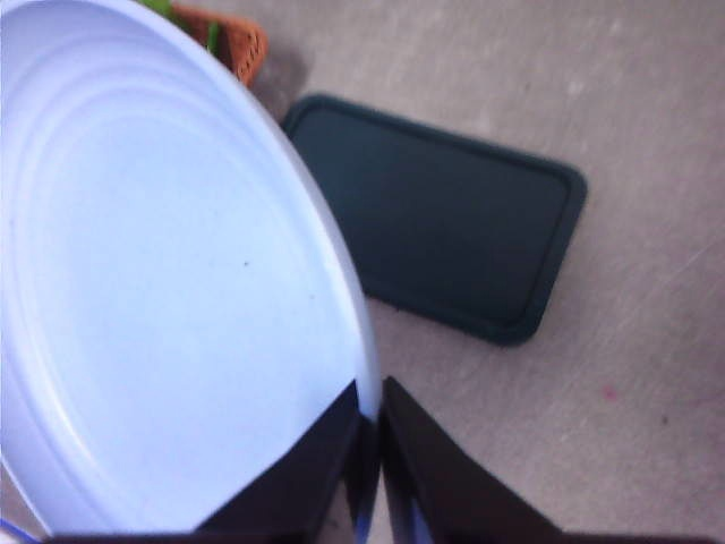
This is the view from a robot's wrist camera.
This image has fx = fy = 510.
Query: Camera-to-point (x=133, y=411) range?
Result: About 17.1 cm.
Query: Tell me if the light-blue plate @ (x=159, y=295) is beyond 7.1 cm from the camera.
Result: Yep.
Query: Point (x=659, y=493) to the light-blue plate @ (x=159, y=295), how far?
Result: About 33.6 cm.
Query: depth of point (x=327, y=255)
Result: About 9.2 cm.
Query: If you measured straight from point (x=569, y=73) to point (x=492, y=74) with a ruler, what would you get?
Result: About 6.8 cm.
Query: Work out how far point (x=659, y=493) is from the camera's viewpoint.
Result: About 33.2 cm.
